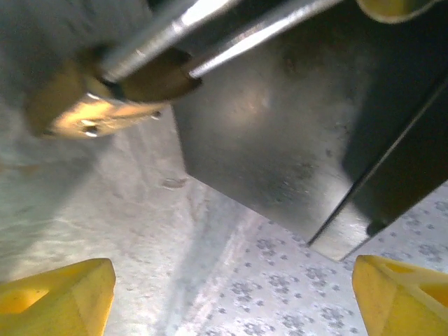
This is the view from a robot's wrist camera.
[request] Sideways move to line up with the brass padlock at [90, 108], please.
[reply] 25 millimeters to the left
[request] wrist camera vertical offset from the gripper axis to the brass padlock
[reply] 61 millimeters up
